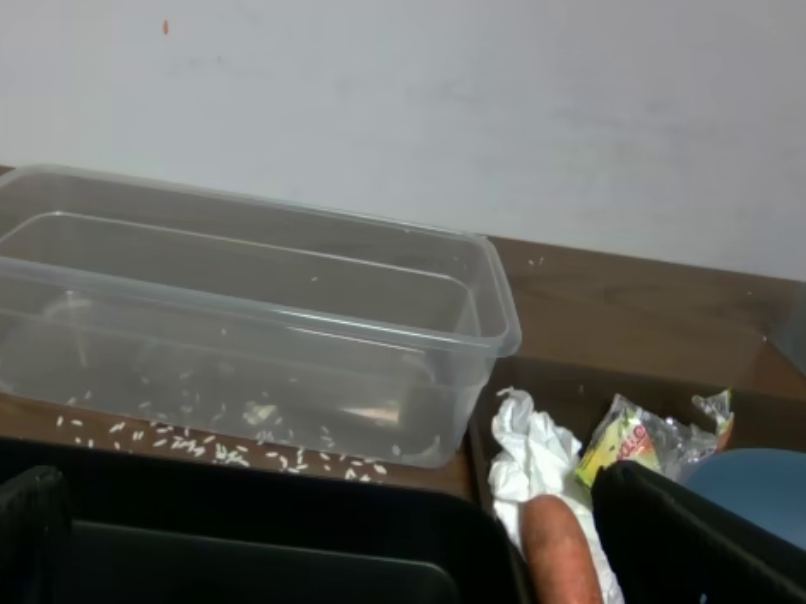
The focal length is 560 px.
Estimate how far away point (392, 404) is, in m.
0.293
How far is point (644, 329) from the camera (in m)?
0.489
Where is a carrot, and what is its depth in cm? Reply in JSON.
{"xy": [553, 538], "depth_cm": 25.5}
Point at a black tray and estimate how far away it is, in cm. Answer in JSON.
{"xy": [195, 532], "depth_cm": 26.0}
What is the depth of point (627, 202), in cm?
58.9
